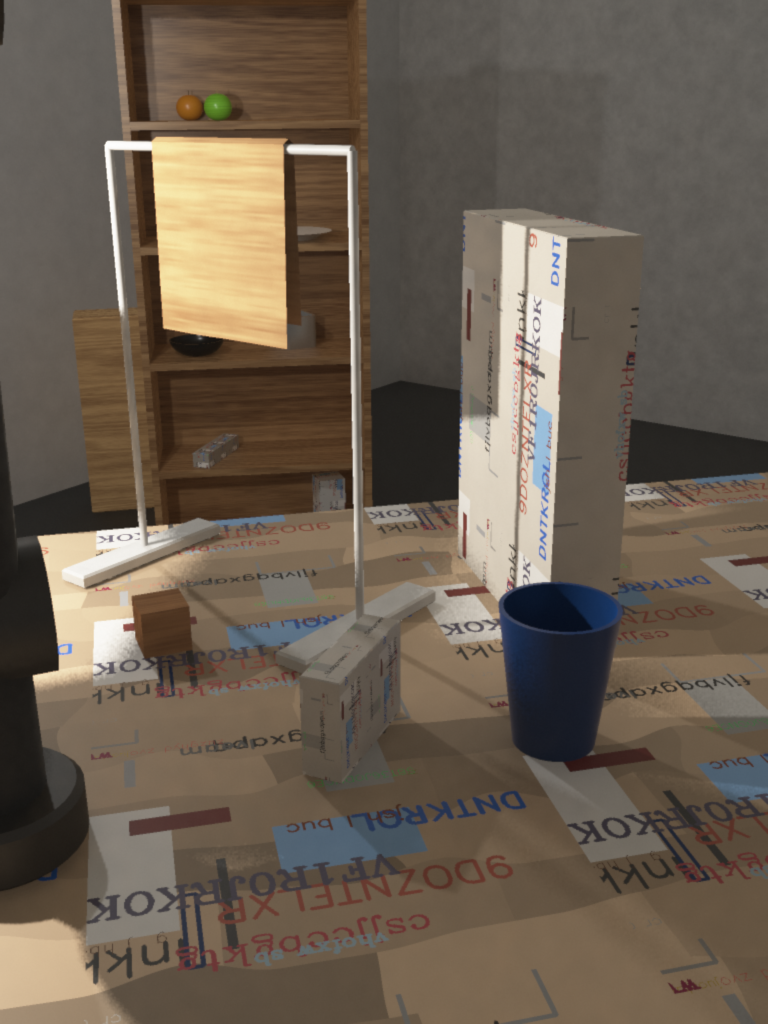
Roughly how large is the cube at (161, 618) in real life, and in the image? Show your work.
Physical size ≈ 4.9 cm
Edge pixels: (157, 591), (167, 654)
Size in pixels = √((167 − 157)² + (654 − 591)²) = 64 px
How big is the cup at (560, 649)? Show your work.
Physical size ≈ 11.3 cm
Edge pixels: (560, 582), (560, 761)
Size in pixels = 761 − 582 = 179 px
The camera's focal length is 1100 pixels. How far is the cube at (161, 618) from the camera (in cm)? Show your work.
Distance from the camera = focal length × physical size / size in pixels = 1100 × 4.9 / 64 = 84.2 cm
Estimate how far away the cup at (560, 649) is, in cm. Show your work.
Distance from the camera = focal length × physical size / size in pixels = 1100 × 11.3 / 179 = 69.4 cm
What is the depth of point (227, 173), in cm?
80.4
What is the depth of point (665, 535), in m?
1.048
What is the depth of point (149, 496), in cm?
332.5
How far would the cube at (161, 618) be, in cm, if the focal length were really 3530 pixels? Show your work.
Distance from the camera = focal length × physical size / size in pixels = 3530 × 4.9 / 64 = 270.3 cm
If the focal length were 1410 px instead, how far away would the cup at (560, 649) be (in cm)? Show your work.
Distance from the camera = focal length × physical size / size in pixels = 1410 × 11.3 / 179 = 89.0 cm
